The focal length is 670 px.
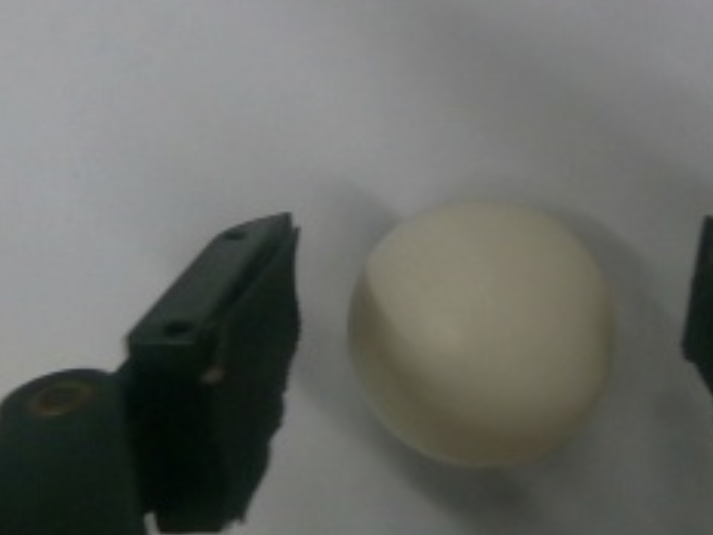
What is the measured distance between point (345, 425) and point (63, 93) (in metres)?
0.087

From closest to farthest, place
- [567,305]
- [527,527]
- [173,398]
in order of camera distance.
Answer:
1. [173,398]
2. [567,305]
3. [527,527]

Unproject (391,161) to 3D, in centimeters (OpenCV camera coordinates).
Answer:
(0.7, -2.1, 12.9)

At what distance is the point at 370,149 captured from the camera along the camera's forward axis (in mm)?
130

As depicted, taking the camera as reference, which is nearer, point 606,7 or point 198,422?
point 198,422

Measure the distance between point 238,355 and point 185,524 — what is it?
1.8 cm

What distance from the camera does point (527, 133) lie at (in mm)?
127

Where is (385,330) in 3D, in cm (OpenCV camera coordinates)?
(0.4, 0.9, 9.5)

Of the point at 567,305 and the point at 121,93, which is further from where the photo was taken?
the point at 121,93

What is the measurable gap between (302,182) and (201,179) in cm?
2.0

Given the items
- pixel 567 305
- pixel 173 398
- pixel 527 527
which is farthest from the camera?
pixel 527 527

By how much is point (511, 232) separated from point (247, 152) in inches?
2.46

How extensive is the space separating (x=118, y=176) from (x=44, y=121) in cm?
1.9

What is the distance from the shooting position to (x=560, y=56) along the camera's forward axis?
0.416 ft

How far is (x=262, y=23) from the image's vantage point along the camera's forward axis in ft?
0.442

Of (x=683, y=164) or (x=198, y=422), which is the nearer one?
(x=198, y=422)

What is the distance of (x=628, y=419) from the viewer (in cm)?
12.0

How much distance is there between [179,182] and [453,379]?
0.071 meters

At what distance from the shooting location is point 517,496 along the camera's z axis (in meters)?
0.122

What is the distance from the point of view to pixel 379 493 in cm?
12.5

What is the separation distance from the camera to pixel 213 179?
0.133 metres

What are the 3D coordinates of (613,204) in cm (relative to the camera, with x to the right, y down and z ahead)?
(4.9, -1.2, 12.3)

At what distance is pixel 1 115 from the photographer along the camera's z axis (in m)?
0.140
